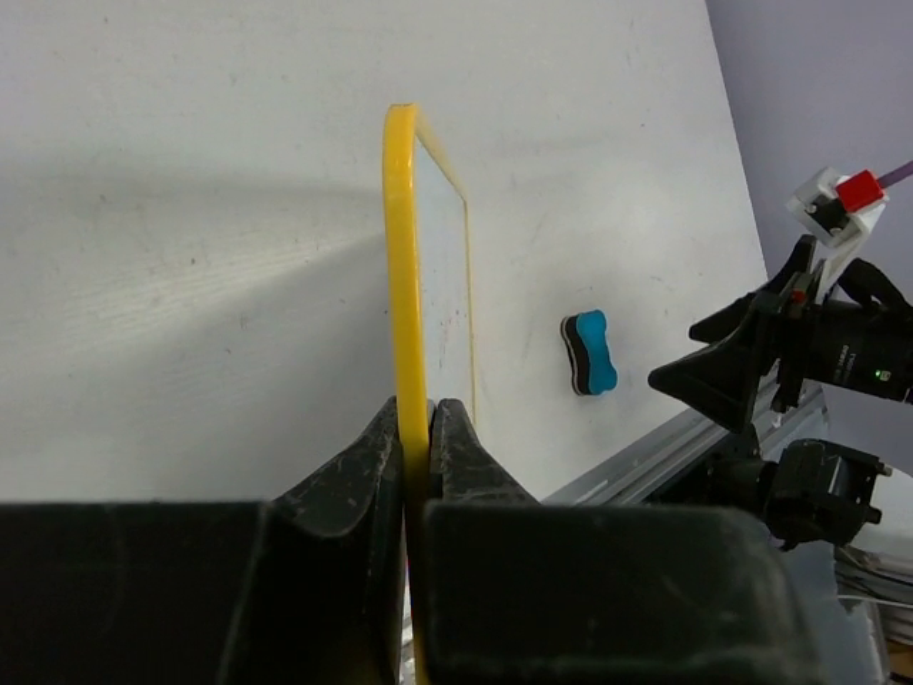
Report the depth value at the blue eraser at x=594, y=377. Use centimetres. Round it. I'd say 48 centimetres.
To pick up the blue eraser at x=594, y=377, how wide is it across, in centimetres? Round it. Maybe 3 centimetres.
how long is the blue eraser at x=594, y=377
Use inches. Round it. Estimated 3 inches.
